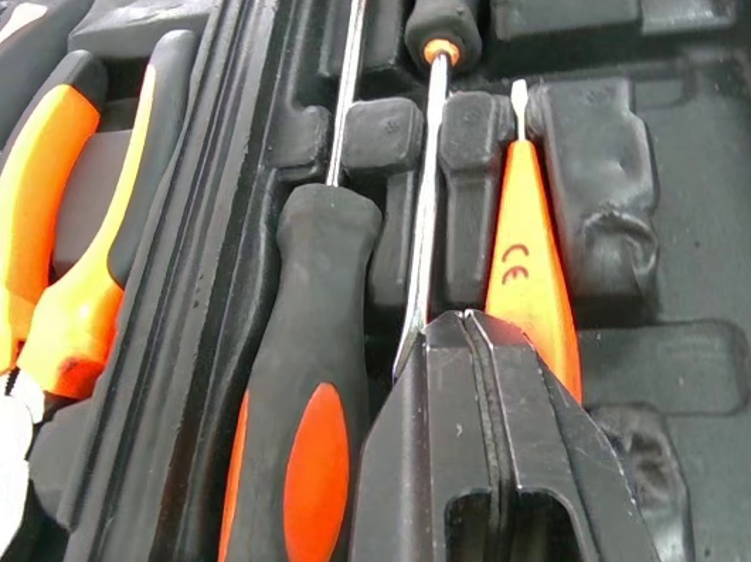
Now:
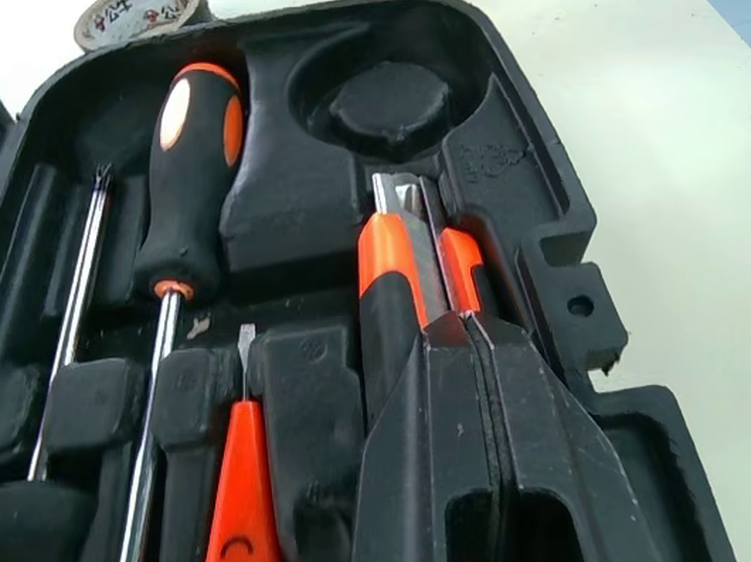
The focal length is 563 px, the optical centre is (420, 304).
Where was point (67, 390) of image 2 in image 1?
[359, 120]
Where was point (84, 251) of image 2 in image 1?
[355, 17]
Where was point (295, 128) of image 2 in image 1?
out of view
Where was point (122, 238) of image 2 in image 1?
[388, 8]
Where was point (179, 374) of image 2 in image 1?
[464, 111]
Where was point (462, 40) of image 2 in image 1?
out of view
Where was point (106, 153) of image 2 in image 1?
out of view
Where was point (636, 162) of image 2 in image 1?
out of view
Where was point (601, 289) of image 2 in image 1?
out of view
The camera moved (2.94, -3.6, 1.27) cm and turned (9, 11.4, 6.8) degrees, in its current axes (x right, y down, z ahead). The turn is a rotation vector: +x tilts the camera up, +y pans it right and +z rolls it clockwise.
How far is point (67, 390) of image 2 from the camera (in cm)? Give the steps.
Match in image 1: (359, 120)
Lens distortion: small
Corrected for the turn = (359, 120) rotated by (-9, -11.4, -6.8) degrees = (229, 223)
Disparity in y = 223 - 390 = -167 px
Pixels from centre = 223 - 304 = -81 px
Depth = (focal length * move down - pixels from centre * move ahead) / disparity = (563 * (-3.6) - (-81) * 1.27) / (-167) = (-2026.8 - (-102.87)) / (-167) = -1923.93 / (-167) = 11.5 cm
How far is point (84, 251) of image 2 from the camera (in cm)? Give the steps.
Match in image 1: (355, 17)
Lens distortion: small
Corrected for the turn = (355, 17) rotated by (-9, -11.4, -6.8) degrees = (217, 126)
Disparity in x = 217 - 84 = 133 px
Pixels from centre = 217 - 420 = -203 px
Depth = (focal length * move right - pixels from centre * move ahead) / disparity = (563 * 2.94 - (-203) * 1.27) / 133 = (1655.22 - (-257.81)) / 133 = 1913.03 / 133 = 14.4 cm
